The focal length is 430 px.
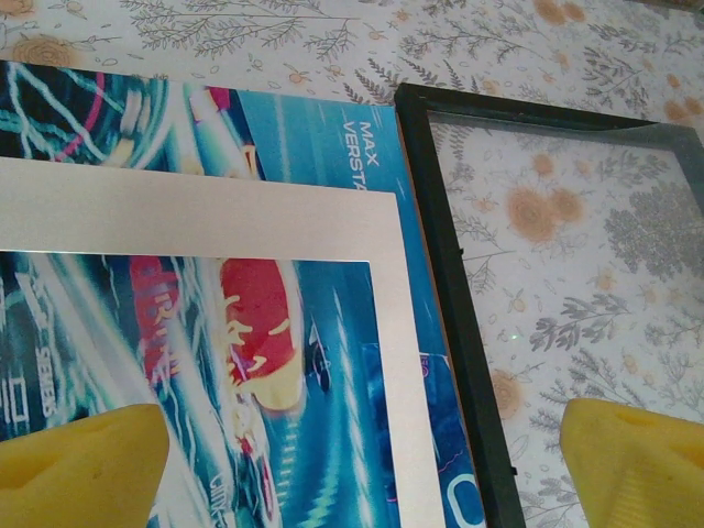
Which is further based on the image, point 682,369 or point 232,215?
point 682,369

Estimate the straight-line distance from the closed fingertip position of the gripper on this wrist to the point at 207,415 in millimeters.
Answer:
135

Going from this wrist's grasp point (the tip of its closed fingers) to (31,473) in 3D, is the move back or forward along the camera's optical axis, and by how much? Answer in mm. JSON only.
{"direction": "back", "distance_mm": 22}

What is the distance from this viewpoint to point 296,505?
0.201 meters

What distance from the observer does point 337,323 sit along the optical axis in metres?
0.240

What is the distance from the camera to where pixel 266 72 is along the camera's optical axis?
0.290 metres

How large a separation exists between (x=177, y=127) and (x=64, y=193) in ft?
0.233

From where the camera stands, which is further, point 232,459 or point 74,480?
point 232,459

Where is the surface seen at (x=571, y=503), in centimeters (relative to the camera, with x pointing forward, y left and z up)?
(25.3, -12.9, -14.2)

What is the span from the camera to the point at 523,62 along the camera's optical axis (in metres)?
0.397

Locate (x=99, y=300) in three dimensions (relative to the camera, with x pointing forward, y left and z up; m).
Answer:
(0.204, 0.123, -0.017)

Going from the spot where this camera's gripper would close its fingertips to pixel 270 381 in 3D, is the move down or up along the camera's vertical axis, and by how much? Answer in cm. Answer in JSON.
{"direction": "down", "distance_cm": 2.5}

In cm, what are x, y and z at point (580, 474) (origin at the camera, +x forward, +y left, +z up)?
(8.7, -4.6, -4.3)

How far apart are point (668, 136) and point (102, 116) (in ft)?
1.663

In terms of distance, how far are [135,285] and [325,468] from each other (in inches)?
5.13

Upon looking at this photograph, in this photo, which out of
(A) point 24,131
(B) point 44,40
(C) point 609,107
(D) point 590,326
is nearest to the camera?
(A) point 24,131

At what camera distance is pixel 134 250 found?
21.8 centimetres

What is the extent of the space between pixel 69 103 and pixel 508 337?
0.295m

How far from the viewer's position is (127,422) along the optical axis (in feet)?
0.264

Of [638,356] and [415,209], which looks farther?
[638,356]

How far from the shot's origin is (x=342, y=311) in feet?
0.799

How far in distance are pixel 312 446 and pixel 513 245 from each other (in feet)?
0.644

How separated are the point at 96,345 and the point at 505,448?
8.70 inches

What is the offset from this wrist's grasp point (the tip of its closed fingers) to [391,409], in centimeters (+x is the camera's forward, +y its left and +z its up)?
(13.9, -1.7, -4.5)

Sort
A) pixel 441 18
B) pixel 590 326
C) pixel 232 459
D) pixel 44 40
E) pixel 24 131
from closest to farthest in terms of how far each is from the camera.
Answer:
pixel 232 459 < pixel 24 131 < pixel 44 40 < pixel 590 326 < pixel 441 18

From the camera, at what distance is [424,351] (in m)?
0.252

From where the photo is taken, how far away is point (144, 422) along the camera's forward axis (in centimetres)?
8.6
